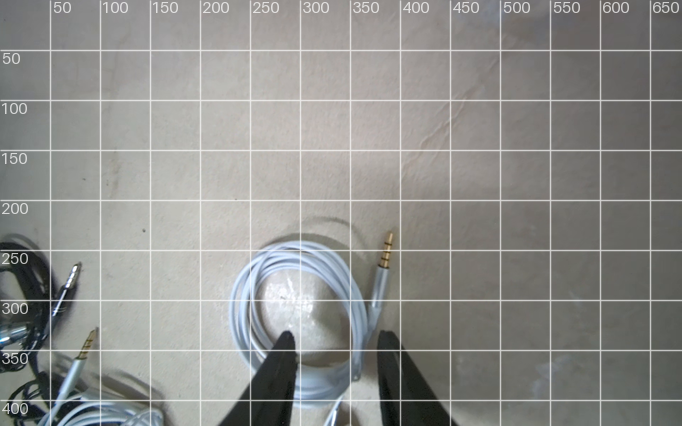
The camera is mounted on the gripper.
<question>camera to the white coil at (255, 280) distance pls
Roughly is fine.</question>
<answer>5 in</answer>
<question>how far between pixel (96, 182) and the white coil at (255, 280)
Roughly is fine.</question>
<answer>5 in</answer>
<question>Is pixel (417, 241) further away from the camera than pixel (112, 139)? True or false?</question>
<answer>False</answer>
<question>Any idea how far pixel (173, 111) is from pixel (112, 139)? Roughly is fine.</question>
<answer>2 in</answer>
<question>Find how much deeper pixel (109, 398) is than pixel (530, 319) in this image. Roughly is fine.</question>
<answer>2 in</answer>
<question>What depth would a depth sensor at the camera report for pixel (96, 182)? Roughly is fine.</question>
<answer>5 in</answer>
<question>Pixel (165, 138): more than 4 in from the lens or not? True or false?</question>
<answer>True</answer>
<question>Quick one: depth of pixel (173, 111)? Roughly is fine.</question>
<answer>5 in</answer>
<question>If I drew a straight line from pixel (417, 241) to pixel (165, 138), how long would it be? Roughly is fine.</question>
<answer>5 in</answer>
